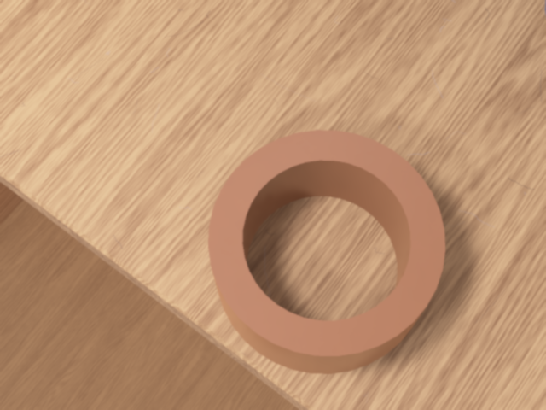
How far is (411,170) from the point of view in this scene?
0.405 m

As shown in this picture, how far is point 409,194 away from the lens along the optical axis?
15.77 inches

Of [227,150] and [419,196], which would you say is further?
[227,150]

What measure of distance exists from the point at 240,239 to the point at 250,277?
0.018 meters

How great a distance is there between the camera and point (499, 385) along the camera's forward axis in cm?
41.8

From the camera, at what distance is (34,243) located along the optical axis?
4.613 feet

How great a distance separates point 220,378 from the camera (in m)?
1.330

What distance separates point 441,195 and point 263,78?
0.377 feet

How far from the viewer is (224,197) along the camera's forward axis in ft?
1.315

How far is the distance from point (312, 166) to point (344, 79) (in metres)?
0.082

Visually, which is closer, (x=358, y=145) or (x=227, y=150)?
(x=358, y=145)

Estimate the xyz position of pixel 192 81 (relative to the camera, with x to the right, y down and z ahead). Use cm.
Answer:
(-4.4, -6.7, 47.5)

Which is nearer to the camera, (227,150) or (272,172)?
(272,172)

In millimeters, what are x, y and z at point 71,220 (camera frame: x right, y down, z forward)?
(-104, 8, 448)

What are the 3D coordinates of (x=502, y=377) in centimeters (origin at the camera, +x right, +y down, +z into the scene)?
(11.1, 8.3, 41.9)

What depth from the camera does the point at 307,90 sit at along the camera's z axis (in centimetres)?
47.3

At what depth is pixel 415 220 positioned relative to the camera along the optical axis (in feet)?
1.300

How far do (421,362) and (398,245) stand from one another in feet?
0.189

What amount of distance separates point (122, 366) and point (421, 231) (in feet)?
3.337

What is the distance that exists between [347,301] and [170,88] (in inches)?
5.93

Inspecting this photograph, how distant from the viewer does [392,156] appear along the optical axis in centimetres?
40.7
